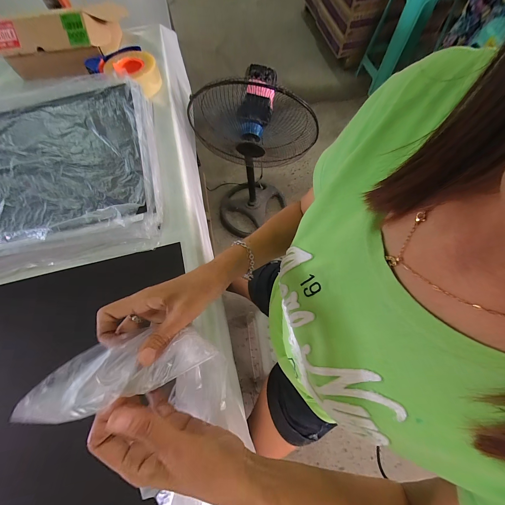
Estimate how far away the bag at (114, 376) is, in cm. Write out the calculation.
Opposite edges: (10, 420), (207, 341)
Physical span ≈ 18.8 cm
Span in pixels = √((207 - 10)² + (420 - 341)²) = 212 px
Focal length ≈ 240 px
Distance from the camera = focal length × physical span / span in pixels = 240 × 18.8 / 212 = 21.3 cm
